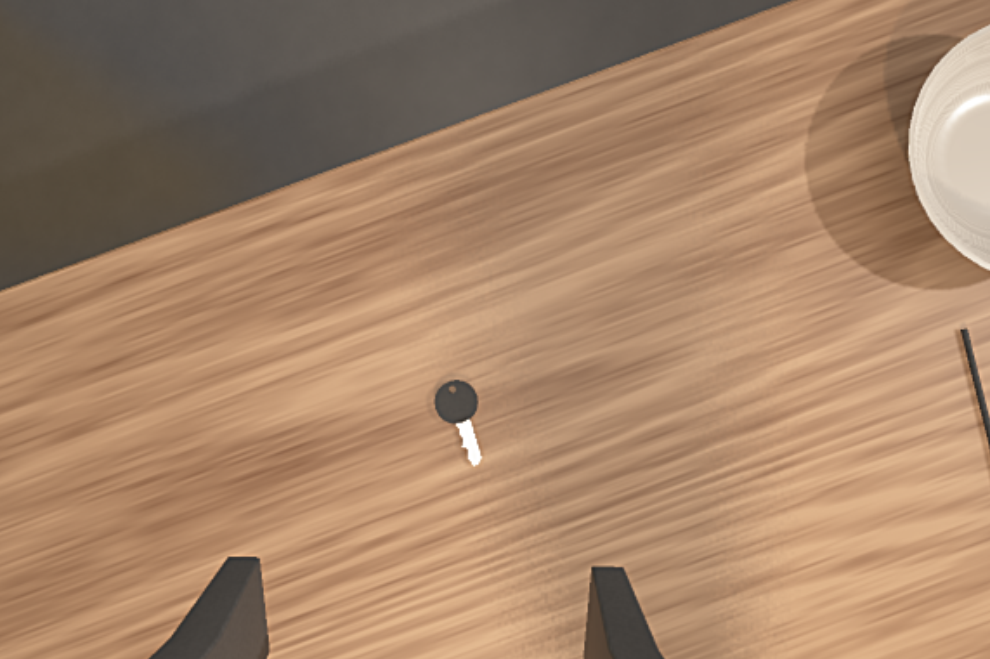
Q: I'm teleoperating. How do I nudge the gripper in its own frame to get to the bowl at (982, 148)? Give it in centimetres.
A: right: 29.5 / up: 5.7 / forward: 29.8
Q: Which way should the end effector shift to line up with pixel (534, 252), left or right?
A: right
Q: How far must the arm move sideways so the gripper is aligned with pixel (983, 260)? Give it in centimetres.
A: right: 27.3
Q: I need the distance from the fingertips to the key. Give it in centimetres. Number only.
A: 25.7
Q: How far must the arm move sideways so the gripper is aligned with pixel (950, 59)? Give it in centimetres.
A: right: 25.9
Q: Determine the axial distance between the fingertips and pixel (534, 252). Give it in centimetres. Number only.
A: 27.9
